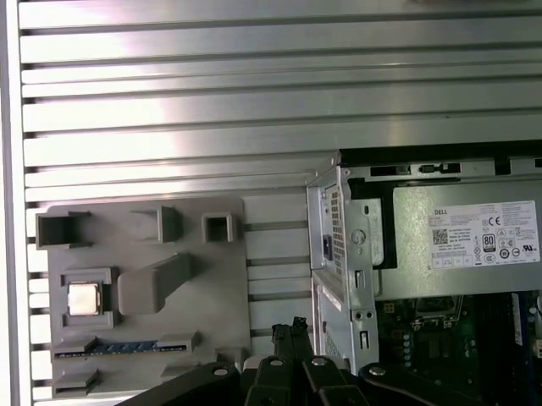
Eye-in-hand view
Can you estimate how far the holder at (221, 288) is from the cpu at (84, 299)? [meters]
Somewhere around 0.146 meters.

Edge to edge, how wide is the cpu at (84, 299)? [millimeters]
About 34 millimeters, judging by the image.

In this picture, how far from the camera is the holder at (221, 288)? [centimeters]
37.3 centimeters, roughly.

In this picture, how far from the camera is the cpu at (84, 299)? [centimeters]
That's 35.4 centimeters.

